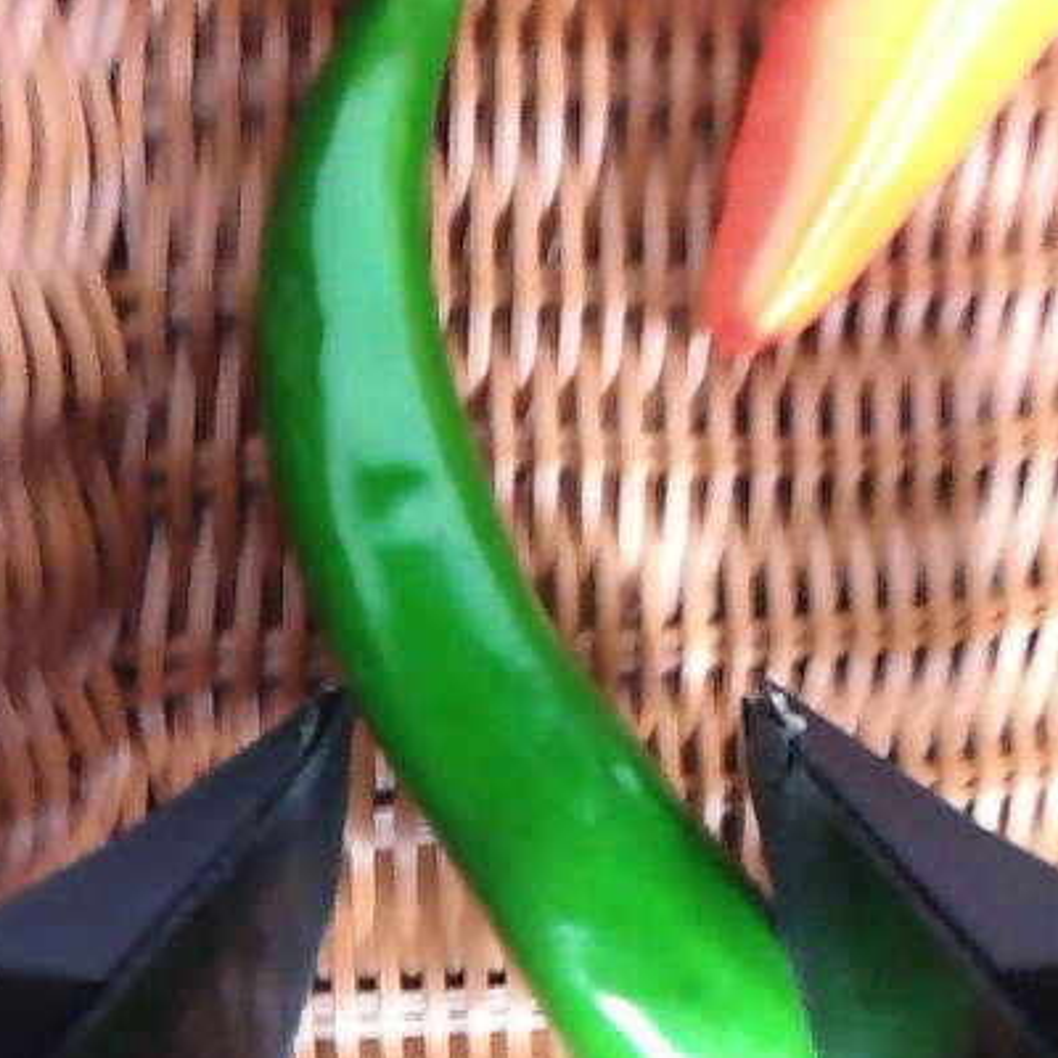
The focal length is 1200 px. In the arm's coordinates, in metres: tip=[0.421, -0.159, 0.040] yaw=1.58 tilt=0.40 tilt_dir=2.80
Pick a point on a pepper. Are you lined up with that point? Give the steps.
Pepper: at (456, 614)
Going straight down, the gripper lands at: (550, 725)
Offset right in the picture ~ -0.011 m
Offset up in the picture ~ 0.013 m
Picture right, in the arm's axes = (cos(yaw), sin(yaw)) = (cos(1.58), sin(1.58)) = (-0.009, 1.000)
Picture up, in the arm's axes = (-sin(yaw), cos(yaw)) = (-1.000, -0.009)
Move = offset right * picture right + offset up * picture up = -0.011 * (-0.009, 1.000) + 0.013 * (-1.000, -0.009) = (-0.013, -0.011) m
Target = tip + move = (0.421, -0.159) + (-0.013, -0.011) = (0.408, -0.170) m
Length of the move = sqrt((-0.013)**2 + (-0.011)**2) = 0.017 m
Lined up (within 0.02 m)? 0.017 < 0.02, so yes
